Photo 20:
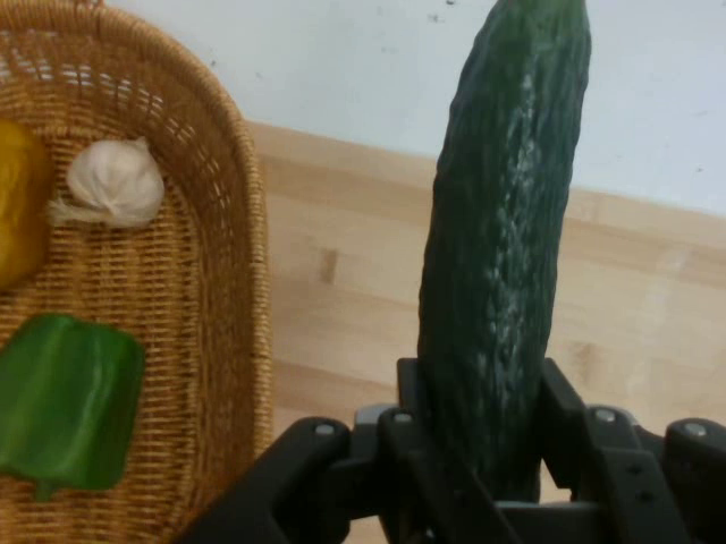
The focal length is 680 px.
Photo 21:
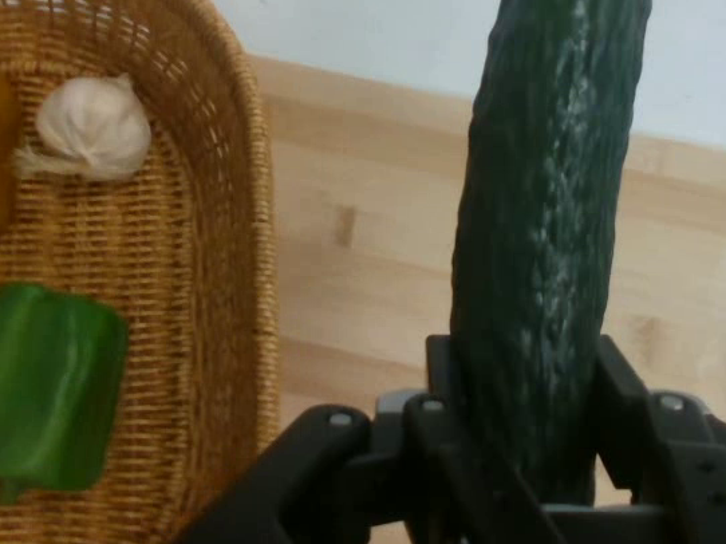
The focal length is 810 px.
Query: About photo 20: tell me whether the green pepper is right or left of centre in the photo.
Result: Left
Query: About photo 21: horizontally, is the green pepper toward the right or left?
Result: Left
